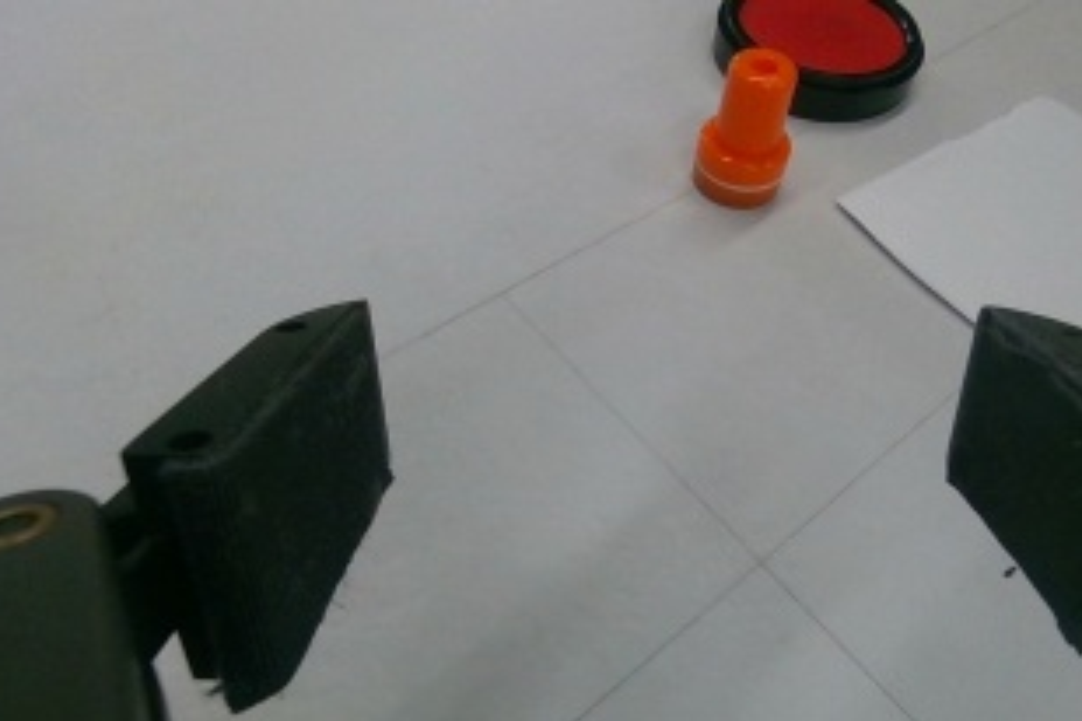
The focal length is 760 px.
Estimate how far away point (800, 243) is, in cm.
20.8
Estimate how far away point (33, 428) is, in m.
0.157
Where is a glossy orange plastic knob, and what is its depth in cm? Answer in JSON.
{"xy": [740, 138], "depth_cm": 20.1}
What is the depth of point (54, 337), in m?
0.170
